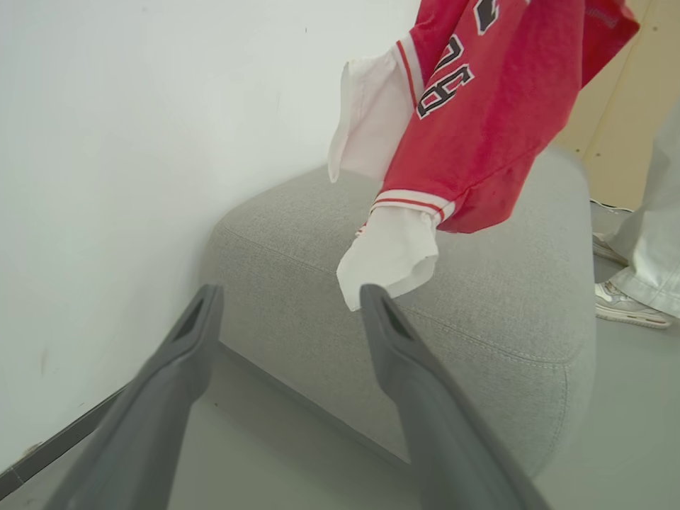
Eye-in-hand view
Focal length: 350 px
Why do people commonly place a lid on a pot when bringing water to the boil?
A lid retains heat, so the water boils sooner.
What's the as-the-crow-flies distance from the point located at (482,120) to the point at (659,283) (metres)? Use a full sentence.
The distance of the point located at (482,120) from the point at (659,283) is about 0.957m.
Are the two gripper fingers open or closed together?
The gripper fingers are open.
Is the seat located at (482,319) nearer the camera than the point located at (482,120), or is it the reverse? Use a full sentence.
Between the seat located at (482,319) and the point located at (482,120), the one more in the foreground is the point located at (482,120).
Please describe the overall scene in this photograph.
A red and white garment with dark lettering is suspended above a grey fabric-covered piece of furniture beside a white wall. Two grey gripper fingers extend into view from the bottom edge. At the right, part of a person in pale trousers and light shoes is visible.
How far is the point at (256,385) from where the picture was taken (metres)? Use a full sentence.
The distance from the camera to the point at (256,385) is 0.675m.
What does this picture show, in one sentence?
The picture shows a gripper facing a grey upholstered piece of furniture, with a red and white garment above it and a person partly visible at the right.
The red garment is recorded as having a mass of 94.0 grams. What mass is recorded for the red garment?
94.0 grams
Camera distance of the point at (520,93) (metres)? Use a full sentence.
Measured from the camera, the point at (520,93) is 0.254m away.
